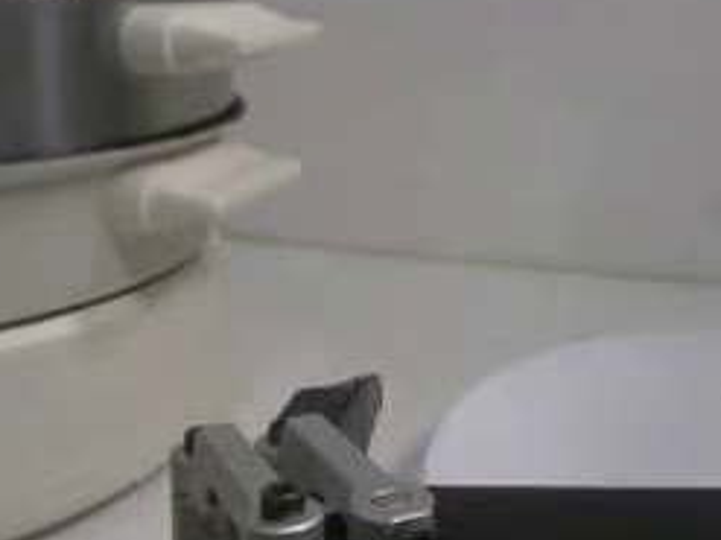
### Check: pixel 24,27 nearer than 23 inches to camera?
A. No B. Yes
B.

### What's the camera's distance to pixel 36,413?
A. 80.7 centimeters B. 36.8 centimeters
B.

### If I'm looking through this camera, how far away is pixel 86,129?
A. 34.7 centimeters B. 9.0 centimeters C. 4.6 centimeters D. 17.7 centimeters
A.

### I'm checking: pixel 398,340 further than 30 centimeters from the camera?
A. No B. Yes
B.

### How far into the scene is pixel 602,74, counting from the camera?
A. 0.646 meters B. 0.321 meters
A.

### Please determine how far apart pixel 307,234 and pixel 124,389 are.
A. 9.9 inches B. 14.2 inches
B.

